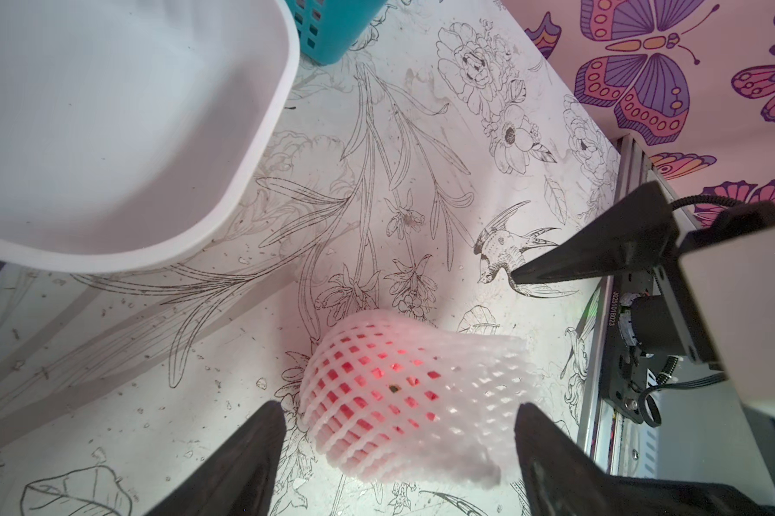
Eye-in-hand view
(1) Does the white tray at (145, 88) appear on the right-hand side relative to the gripper? (yes/no)
Solution: no
(2) How far is the white tray in front of your fingers, counting only the direction they point? Roughly is fine.
Solution: 13 cm
(3) Fingertips to the teal perforated plastic basket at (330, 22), what's the distance? Roughly is fine.
Solution: 21 cm
